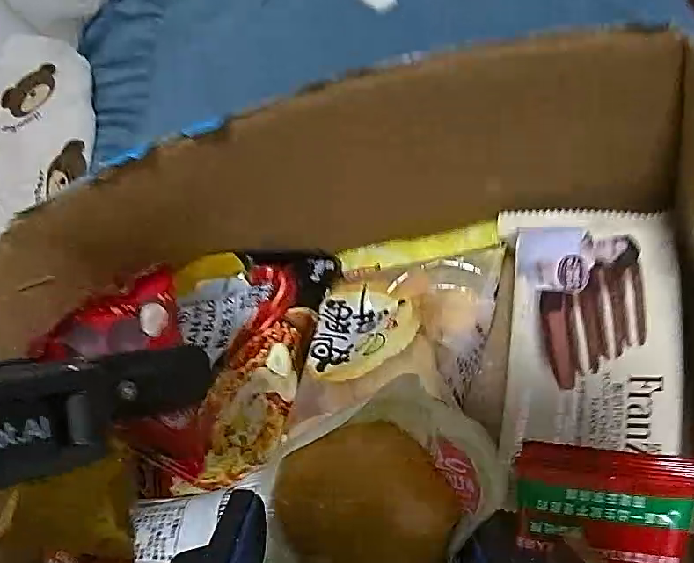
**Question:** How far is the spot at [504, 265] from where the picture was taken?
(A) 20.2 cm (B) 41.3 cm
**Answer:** (A) 20.2 cm

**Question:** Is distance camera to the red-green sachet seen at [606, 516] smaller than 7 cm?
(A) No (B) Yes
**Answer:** (A) No

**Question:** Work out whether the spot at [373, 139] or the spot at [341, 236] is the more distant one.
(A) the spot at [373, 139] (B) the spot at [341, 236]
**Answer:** (B) the spot at [341, 236]

